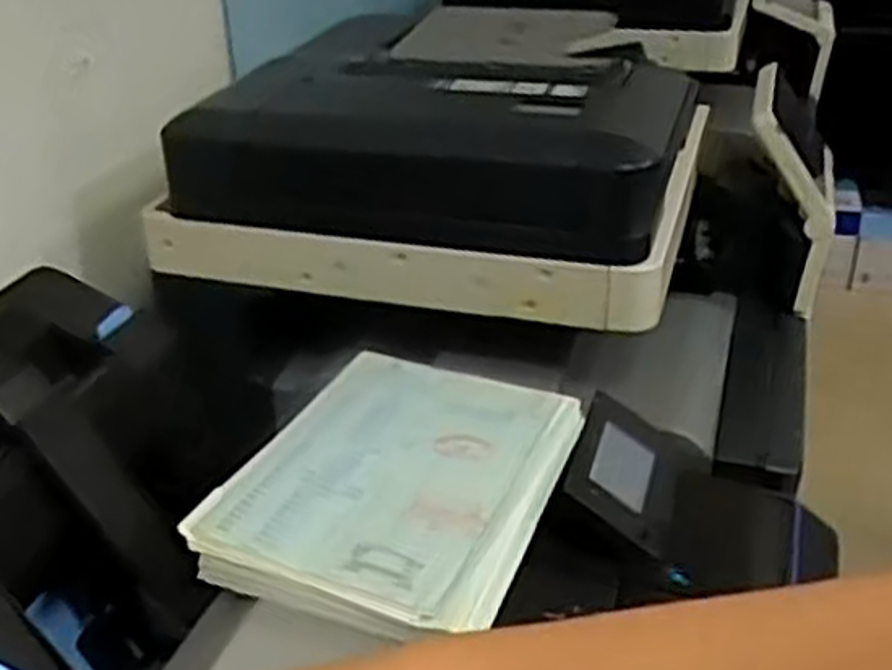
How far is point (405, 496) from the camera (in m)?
0.840
